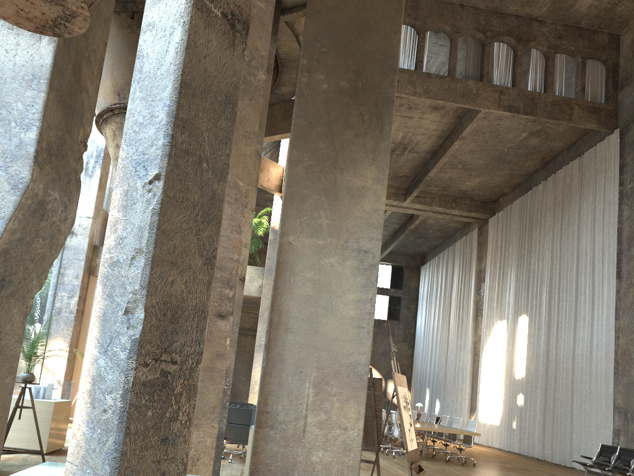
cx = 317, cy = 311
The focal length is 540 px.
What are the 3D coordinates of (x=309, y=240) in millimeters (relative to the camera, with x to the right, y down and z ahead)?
(-75, -749, 5709)

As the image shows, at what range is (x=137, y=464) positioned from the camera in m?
1.87

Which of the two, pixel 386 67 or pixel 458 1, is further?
pixel 458 1

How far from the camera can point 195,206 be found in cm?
207

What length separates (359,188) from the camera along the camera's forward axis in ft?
19.2

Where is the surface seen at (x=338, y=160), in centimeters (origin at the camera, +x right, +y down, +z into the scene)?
(24, -162, 586)

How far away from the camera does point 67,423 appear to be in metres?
8.07

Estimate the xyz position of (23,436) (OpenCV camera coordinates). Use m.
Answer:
(-3.96, 1.68, 7.35)

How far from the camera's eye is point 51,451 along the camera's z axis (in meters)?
7.77

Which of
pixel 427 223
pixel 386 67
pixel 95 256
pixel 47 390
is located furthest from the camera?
pixel 47 390

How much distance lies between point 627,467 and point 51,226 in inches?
426

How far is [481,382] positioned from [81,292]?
46.5 feet

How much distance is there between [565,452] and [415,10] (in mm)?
12121

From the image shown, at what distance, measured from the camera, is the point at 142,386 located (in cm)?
188

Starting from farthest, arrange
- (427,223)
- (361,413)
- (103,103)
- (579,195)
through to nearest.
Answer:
1. (427,223)
2. (579,195)
3. (103,103)
4. (361,413)

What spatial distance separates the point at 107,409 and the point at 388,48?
220 inches

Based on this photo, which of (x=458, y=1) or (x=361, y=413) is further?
(x=458, y=1)

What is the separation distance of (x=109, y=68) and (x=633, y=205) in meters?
11.9

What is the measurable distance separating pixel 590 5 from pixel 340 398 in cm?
1358

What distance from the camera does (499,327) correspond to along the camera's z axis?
1922 cm

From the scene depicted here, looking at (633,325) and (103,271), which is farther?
(633,325)

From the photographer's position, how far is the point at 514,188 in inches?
780

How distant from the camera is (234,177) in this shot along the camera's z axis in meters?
4.98
